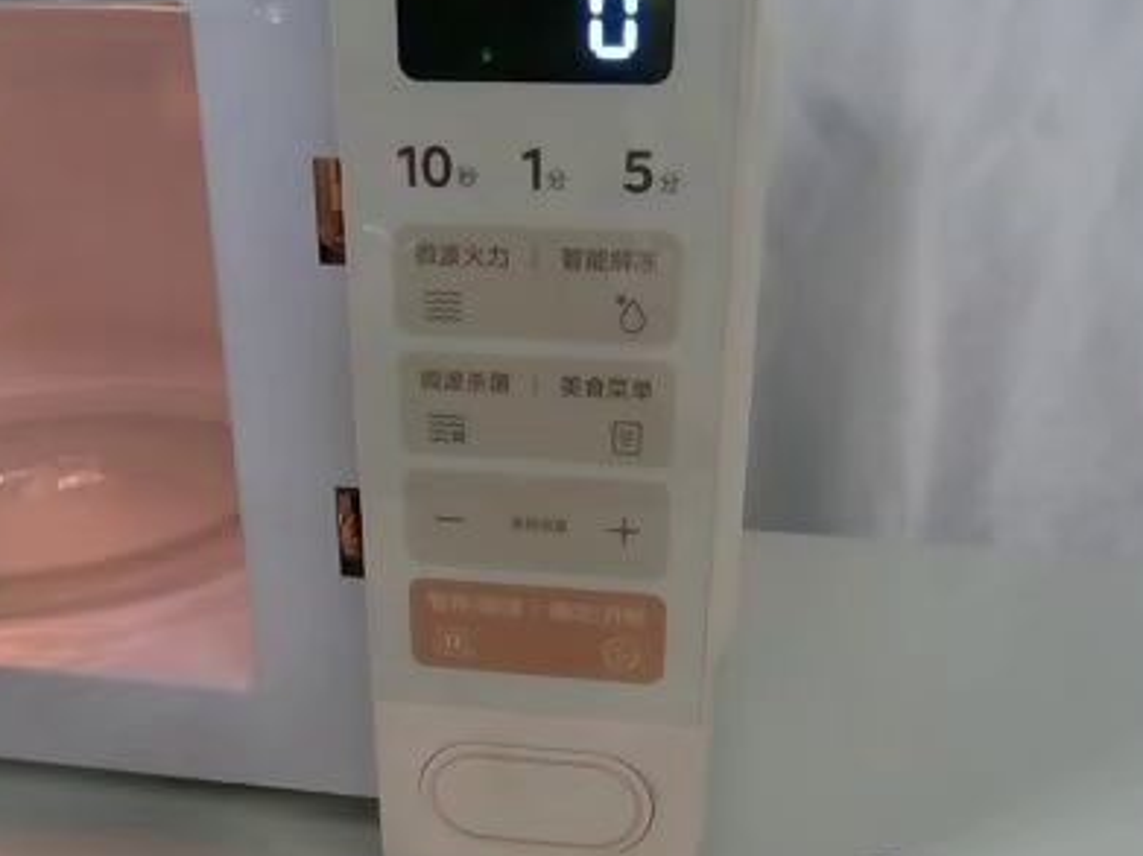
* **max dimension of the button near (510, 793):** 5.7 cm
